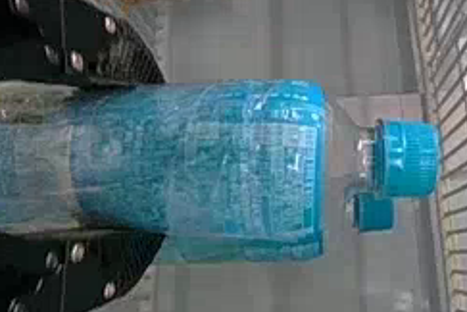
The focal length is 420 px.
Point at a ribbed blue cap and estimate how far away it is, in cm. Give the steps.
Pixel: (368, 222)
Opposite edges: (354, 212), (393, 212)
Apparent size = 393 - 354 = 39 px
Actual size ≈ 2.4 cm
Distance from the camera = focal length · actual size / apparent size = 420 · 2.4 / 39 = 25.8 cm
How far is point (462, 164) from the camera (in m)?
0.336
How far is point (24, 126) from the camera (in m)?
0.144
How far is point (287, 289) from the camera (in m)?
0.410
